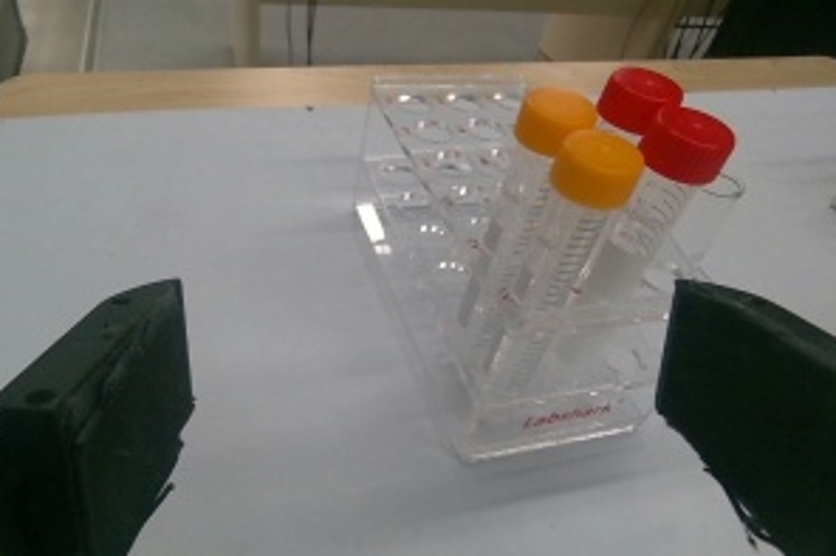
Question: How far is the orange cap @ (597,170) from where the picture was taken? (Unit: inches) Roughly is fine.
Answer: Somewhere near 6 inches.

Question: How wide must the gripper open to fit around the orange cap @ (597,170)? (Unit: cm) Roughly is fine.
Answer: It measures about 2 centimeters.

